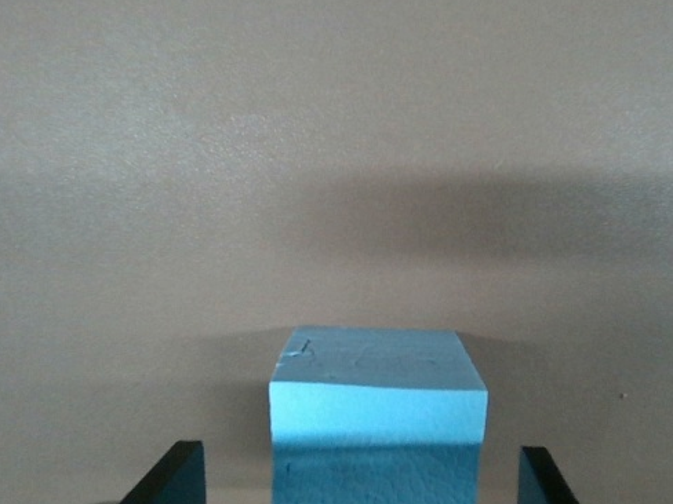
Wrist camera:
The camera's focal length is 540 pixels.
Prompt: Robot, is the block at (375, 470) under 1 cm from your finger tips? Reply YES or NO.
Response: NO

